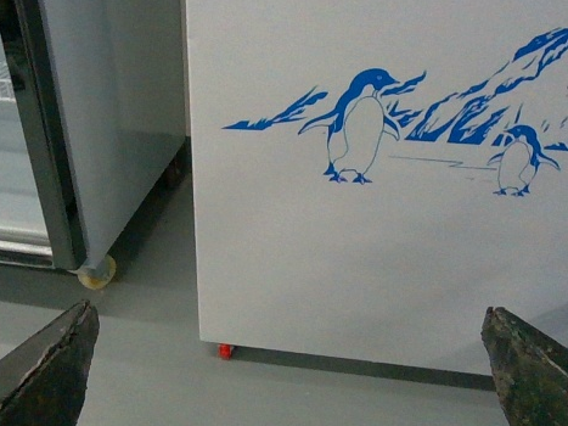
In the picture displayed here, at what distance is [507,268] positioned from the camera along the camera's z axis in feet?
1.858

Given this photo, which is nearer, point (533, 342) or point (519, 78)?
point (533, 342)

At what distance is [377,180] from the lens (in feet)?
1.682

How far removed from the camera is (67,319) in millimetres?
87

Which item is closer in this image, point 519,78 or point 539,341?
point 539,341

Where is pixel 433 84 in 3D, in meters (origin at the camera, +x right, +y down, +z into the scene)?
(0.140, -0.120, 0.468)

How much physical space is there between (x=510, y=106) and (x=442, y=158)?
77mm

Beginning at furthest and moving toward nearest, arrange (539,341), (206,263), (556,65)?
1. (206,263)
2. (556,65)
3. (539,341)

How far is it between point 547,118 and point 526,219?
0.368ft

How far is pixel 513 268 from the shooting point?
0.566 metres

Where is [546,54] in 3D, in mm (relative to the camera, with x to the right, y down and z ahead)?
(231, -140, 447)

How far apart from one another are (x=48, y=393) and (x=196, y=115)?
1.470 ft

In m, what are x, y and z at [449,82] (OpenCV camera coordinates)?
(0.153, -0.122, 0.465)

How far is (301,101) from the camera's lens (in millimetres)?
487

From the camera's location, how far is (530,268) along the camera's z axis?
0.564m

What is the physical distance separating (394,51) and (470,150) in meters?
0.127

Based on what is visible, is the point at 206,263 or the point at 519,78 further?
the point at 206,263

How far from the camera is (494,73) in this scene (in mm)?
458

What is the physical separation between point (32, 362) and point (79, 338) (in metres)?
0.013

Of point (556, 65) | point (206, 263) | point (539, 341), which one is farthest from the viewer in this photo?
point (206, 263)

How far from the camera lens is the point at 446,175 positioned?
504mm

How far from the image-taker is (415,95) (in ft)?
1.556
